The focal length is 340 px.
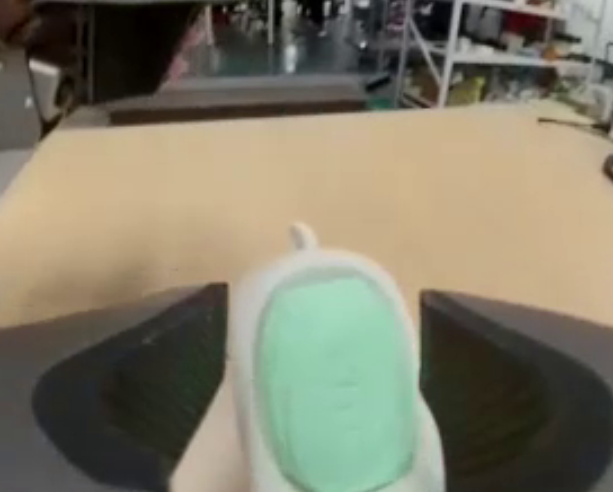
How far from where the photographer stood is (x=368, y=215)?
34.1cm

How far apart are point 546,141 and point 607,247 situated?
292 mm

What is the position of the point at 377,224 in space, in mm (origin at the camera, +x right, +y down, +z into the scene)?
(68, -19, 331)

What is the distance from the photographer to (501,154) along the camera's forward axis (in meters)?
0.45

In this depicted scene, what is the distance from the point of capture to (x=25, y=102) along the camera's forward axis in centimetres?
14.1

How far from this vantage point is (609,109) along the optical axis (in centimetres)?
245.1

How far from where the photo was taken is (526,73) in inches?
109.51

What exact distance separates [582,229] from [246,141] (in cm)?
43.3

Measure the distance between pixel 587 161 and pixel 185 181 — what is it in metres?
0.60

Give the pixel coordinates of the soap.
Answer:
[325, 396]

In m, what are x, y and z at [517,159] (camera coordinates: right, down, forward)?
(0.315, -0.111, 0.446)

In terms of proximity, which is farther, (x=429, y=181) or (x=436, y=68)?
(x=436, y=68)

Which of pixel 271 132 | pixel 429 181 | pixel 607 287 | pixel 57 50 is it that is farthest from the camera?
pixel 271 132

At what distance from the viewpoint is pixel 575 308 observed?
25.0cm

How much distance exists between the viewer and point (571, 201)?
361 millimetres

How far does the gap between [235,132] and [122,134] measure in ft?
0.55

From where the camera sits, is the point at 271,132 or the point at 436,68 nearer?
the point at 271,132

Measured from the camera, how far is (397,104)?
8.908ft
